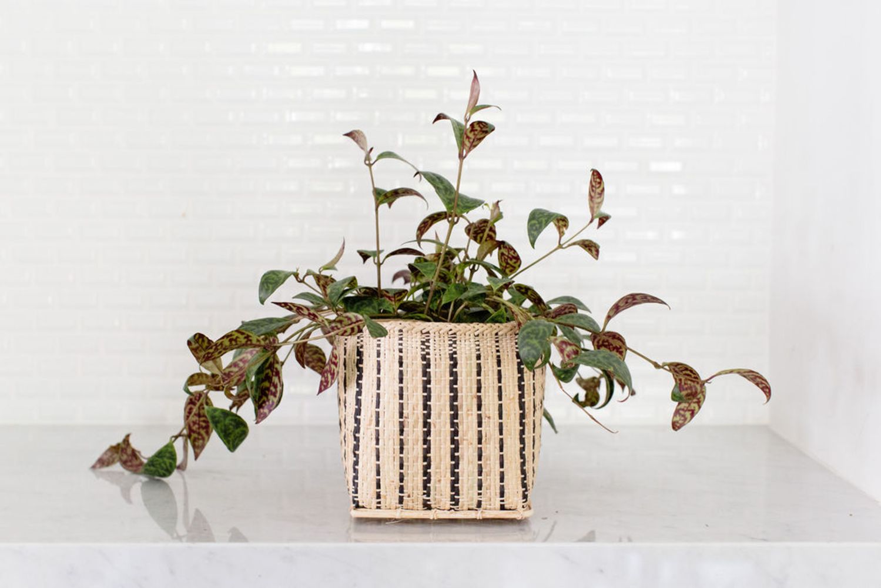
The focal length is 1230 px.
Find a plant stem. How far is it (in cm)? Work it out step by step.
Pixel: (448, 234)
Opposite edges: (427, 313), (464, 158)
Apparent size = sqrt((464 - 427)^2 + (313 - 158)^2) = 159 px
Physical size ≈ 14.0 cm
Distance from the camera = focal length * physical size / apparent size = 1230 * 14.0 / 159 = 108.3 cm
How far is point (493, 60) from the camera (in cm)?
143.8
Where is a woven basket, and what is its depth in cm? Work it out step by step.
Pixel: (439, 421)
Opposite edges: (337, 353), (534, 478)
Apparent size = sqrt((534 - 337)^2 + (478 - 353)^2) = 233 px
Physical size ≈ 19.9 cm
Distance from the camera = focal length * physical size / apparent size = 1230 * 19.9 / 233 = 105.1 cm
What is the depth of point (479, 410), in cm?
104.6
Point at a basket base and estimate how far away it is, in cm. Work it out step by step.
Pixel: (439, 513)
Opposite edges: (349, 511), (531, 515)
Apparent size = sqrt((531 - 349)^2 + (515 - 511)^2) = 182 px
Physical size ≈ 15.6 cm
Distance from the camera = focal length * physical size / apparent size = 1230 * 15.6 / 182 = 105.4 cm
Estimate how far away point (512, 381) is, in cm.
105.3
